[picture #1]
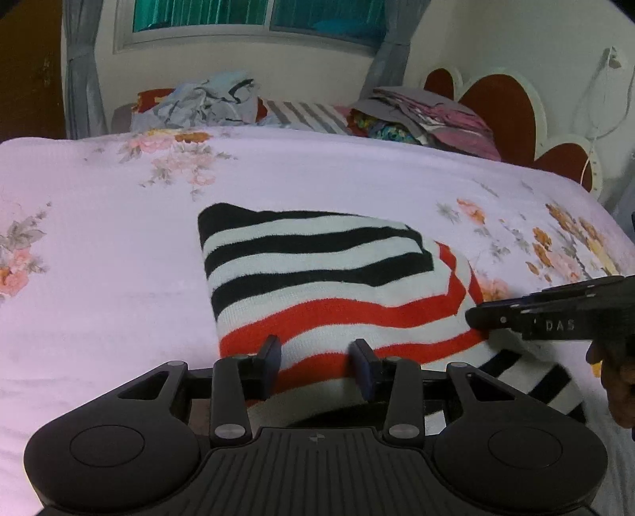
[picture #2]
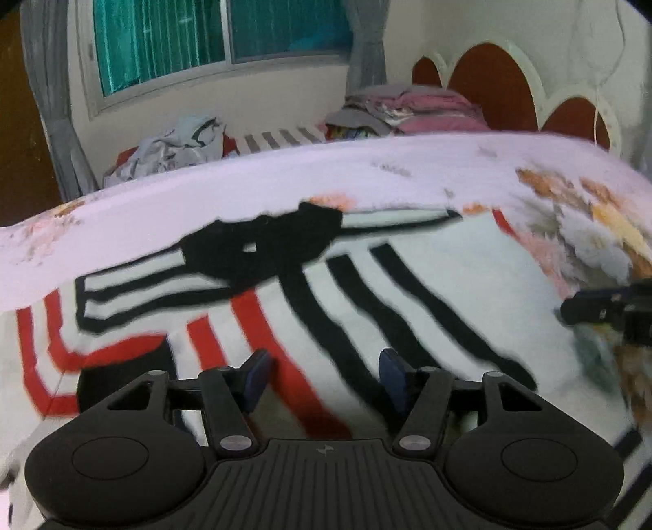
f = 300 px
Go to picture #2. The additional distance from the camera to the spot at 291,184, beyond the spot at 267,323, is 17 centimeters.
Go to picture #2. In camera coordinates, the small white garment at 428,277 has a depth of 23 centimeters.
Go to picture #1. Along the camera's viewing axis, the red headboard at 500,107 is 122 centimeters out.
